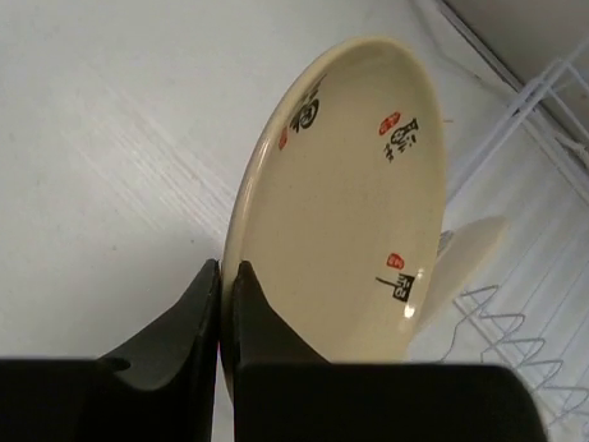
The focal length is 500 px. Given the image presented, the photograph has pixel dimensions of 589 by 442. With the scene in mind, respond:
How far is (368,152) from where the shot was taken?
20.1 centimetres

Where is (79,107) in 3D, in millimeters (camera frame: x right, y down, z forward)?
(-172, -91, 386)

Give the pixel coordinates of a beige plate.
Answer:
[355,184]

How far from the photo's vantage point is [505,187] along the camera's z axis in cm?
52.9

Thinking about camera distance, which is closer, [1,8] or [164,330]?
[164,330]

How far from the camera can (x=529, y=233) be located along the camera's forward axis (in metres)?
0.532

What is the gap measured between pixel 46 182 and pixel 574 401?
0.537 meters

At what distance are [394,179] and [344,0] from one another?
33.5 centimetres

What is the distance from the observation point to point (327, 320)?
20.3 cm

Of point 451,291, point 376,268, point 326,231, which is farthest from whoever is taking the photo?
point 451,291

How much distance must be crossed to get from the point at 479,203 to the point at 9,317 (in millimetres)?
435

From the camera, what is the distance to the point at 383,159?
210mm

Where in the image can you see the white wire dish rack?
[571, 197]

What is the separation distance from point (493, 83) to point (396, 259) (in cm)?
38.3

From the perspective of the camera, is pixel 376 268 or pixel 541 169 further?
pixel 541 169

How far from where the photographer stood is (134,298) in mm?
383

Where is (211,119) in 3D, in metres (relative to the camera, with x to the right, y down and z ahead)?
(-0.072, -0.087, 0.425)

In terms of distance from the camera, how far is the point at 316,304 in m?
0.195

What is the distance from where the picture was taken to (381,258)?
0.229m
